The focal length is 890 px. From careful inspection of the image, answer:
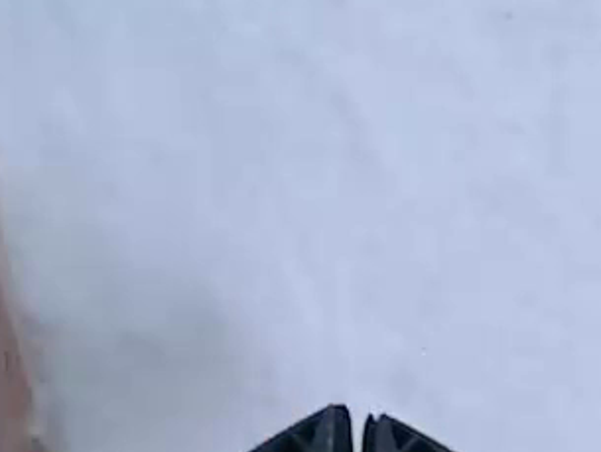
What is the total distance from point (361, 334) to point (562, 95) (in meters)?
0.051

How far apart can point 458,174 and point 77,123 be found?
6.1 centimetres

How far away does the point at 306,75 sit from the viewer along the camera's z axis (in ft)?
0.478

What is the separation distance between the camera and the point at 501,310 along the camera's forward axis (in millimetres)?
147

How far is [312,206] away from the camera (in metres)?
0.147

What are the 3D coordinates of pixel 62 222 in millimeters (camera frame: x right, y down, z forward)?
(-38, 0, 148)

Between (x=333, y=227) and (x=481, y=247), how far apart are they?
2.5 cm

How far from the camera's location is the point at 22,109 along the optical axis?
14.8 cm

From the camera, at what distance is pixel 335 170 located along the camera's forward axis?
0.146 meters

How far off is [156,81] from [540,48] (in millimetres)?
61

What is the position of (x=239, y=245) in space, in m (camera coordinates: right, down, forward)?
(-0.010, 0.003, 0.148)

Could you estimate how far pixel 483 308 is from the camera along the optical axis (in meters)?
0.147

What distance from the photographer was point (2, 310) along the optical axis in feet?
0.461

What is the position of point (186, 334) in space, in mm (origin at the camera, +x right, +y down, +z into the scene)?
(-19, 18, 149)

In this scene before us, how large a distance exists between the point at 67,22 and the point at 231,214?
1.48 inches

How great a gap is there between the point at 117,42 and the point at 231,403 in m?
0.060

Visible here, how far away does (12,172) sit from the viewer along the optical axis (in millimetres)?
148

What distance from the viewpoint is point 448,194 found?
0.479 feet
